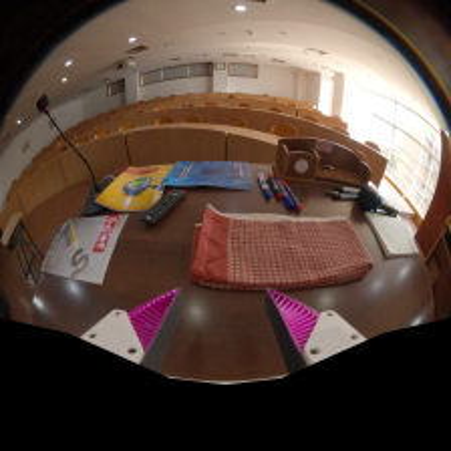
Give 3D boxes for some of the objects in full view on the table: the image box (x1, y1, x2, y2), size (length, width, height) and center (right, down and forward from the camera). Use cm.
red checkered cloth: [189, 205, 372, 290]; [37.1, 17.7, 3.8]; [12.9, 3.9, 33.0] cm

